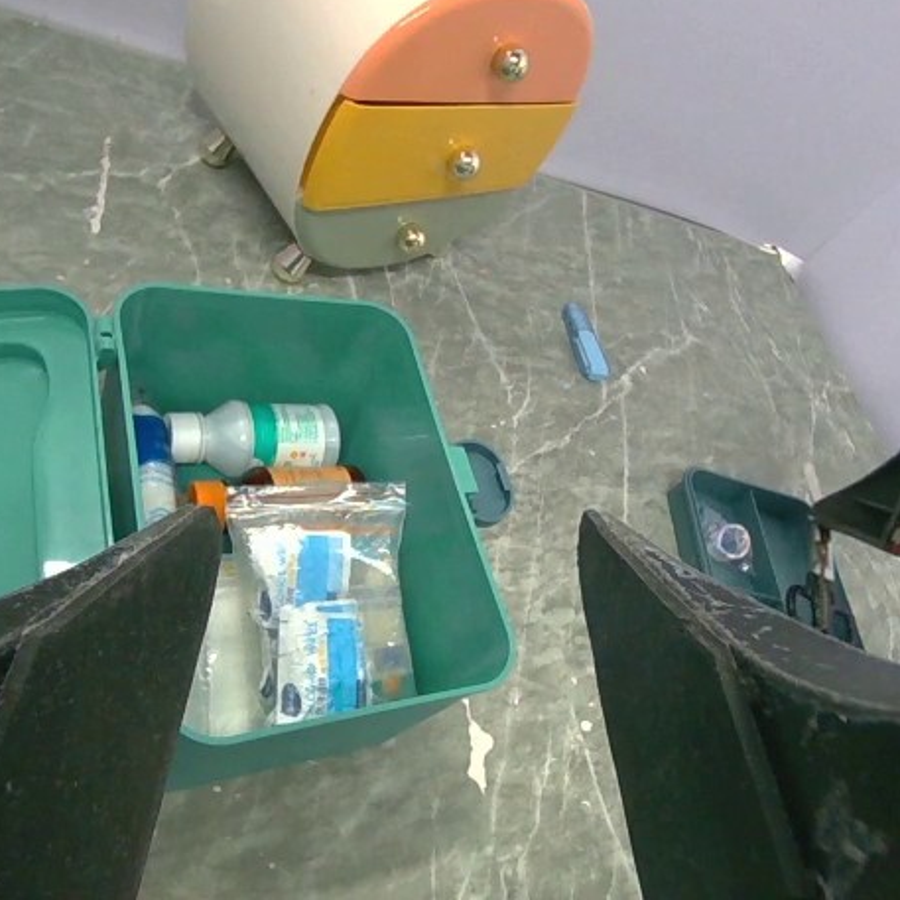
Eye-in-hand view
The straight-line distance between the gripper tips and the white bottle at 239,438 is 12.2 in.
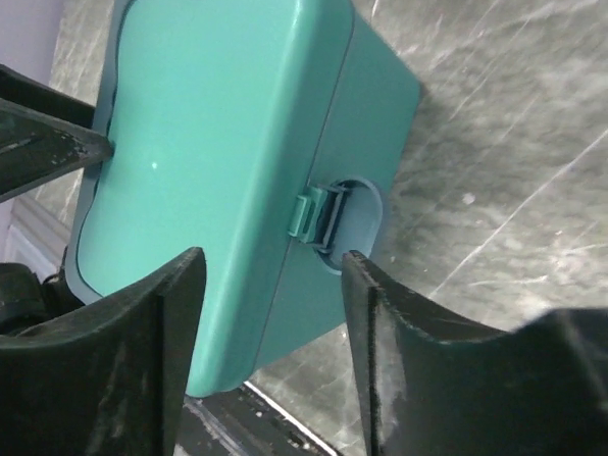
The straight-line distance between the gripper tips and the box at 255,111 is 2.6 in.
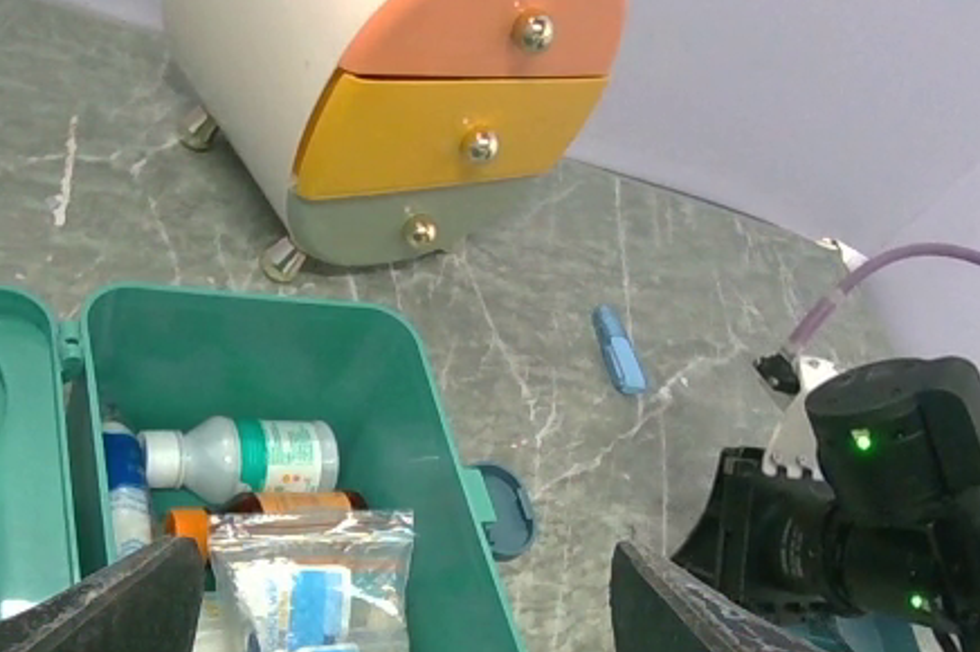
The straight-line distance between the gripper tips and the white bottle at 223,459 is 12.2 in.
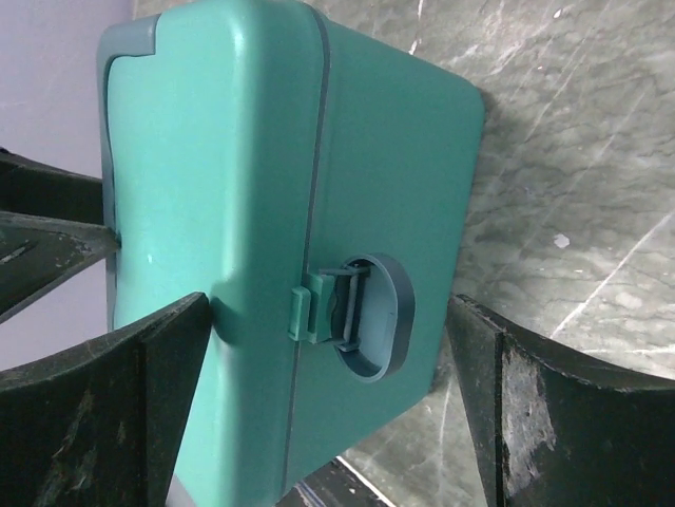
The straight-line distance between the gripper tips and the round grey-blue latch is 0.8 in.
